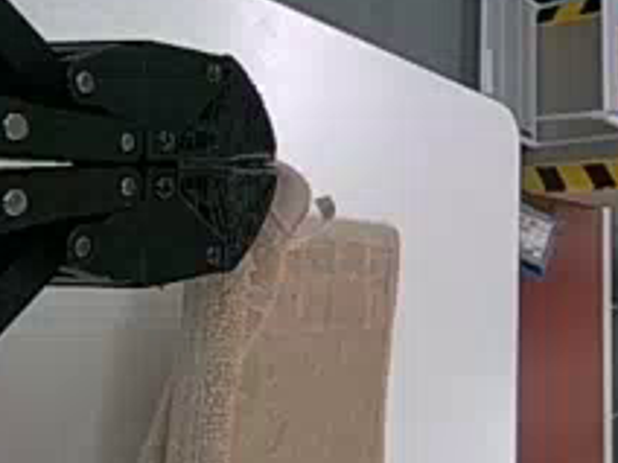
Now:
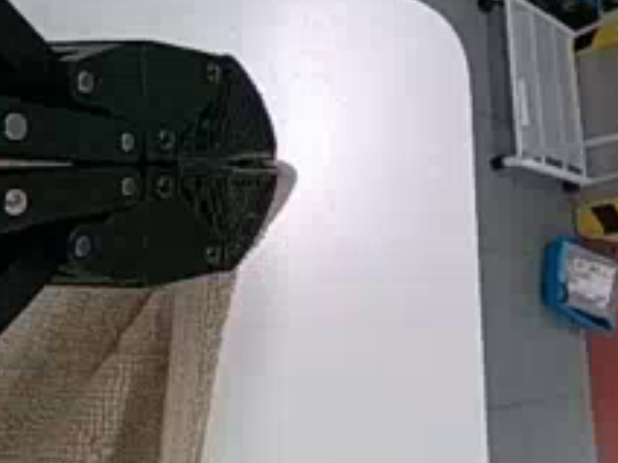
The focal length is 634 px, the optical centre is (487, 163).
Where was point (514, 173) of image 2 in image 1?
hidden
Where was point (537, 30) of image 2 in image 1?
[507, 5]
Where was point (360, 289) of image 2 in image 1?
[464, 298]
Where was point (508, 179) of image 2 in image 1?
hidden
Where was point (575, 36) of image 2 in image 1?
[539, 9]
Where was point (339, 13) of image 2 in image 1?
[459, 123]
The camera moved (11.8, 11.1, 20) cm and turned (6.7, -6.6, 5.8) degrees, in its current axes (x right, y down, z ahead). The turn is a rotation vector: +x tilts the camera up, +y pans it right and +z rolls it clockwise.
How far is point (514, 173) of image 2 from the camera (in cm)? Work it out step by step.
Same point in image 1: hidden, so can't triangulate
Depth by eye ≈ 188.2 cm
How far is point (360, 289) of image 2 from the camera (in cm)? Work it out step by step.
Same point in image 1: (464, 298)
Lens distortion: small
Without the rotation = (464, 298) rotated by (-6.7, 6.6, -5.8) degrees = (556, 376)
Parallax in x = 556 - 360 = 196 px
Pixels from centre = 556 - 487 = 69 px
Depth = (focal length × move right - pixels from centre × move ahead) / parallax = (634 × 11.8 - 69 × 20) / 196 = (7481.2 - 1380) / 196 = 6101.2 / 196 = 31.1 cm
